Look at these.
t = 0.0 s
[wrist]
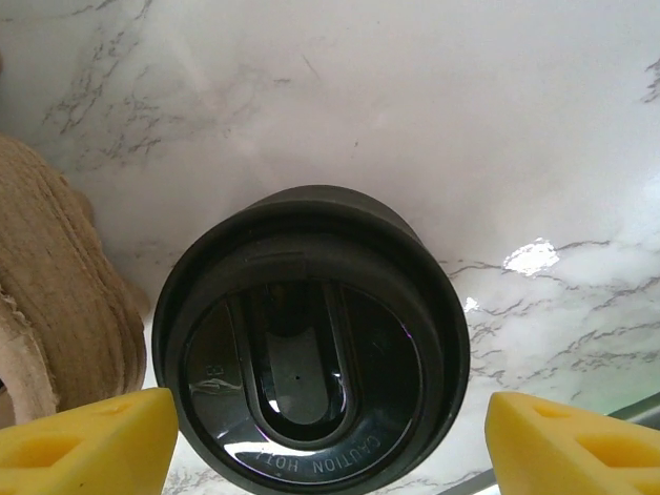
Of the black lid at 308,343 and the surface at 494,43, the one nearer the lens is the black lid at 308,343.
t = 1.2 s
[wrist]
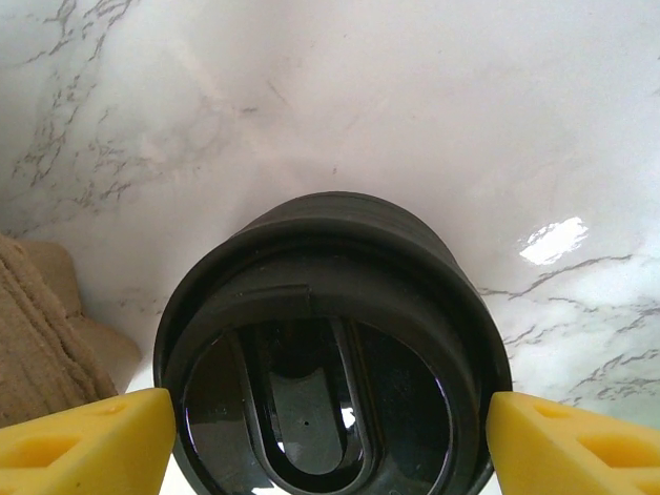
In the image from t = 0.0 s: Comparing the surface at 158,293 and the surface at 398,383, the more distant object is the surface at 158,293.
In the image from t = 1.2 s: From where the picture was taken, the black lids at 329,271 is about 8.9cm away.
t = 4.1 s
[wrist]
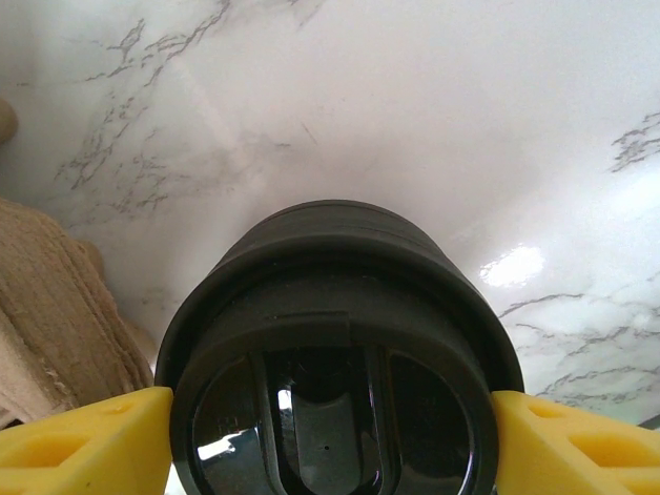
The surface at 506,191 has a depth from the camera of 15.4cm.
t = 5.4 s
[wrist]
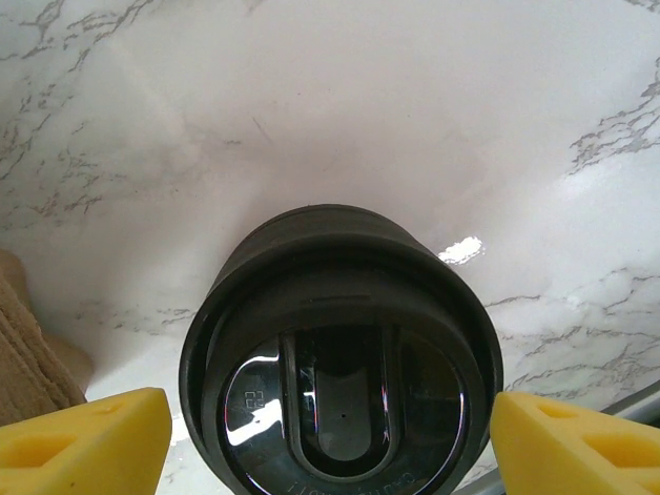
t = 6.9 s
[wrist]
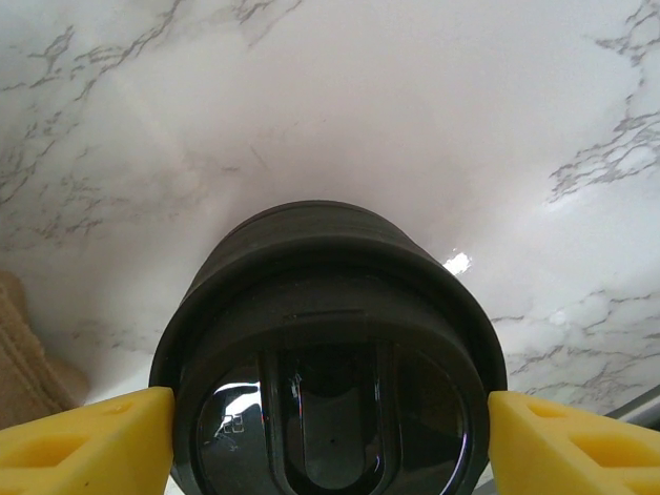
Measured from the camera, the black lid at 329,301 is 8.7cm away.
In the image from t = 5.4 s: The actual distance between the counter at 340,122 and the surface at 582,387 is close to 14.6cm.
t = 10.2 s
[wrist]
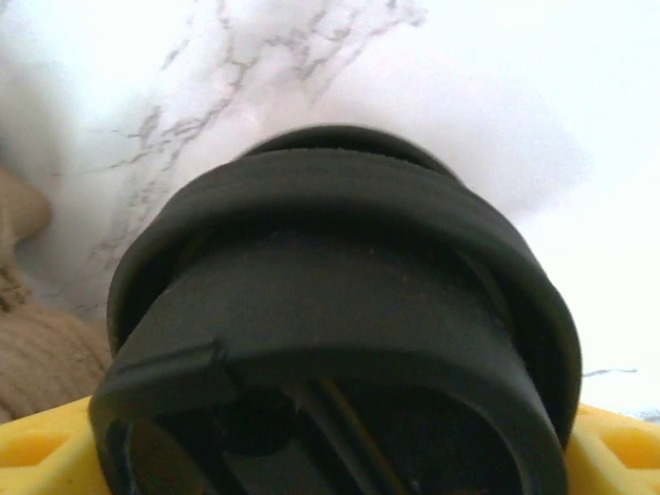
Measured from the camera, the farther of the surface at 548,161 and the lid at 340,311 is the surface at 548,161.
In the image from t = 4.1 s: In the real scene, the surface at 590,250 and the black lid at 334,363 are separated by 12.2cm, point to point.
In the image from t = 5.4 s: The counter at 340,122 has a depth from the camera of 14.3cm.
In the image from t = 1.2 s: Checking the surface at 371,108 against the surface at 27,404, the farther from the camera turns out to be the surface at 371,108.
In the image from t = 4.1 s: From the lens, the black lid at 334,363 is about 8.7cm away.
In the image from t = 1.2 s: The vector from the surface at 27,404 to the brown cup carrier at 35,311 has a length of 2.5cm.
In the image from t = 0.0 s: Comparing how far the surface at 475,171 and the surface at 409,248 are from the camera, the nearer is the surface at 409,248.
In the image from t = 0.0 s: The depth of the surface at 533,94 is 13.9cm.
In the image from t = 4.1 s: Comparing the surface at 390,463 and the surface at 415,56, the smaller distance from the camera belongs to the surface at 390,463.
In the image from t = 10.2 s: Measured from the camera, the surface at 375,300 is 5.5cm away.
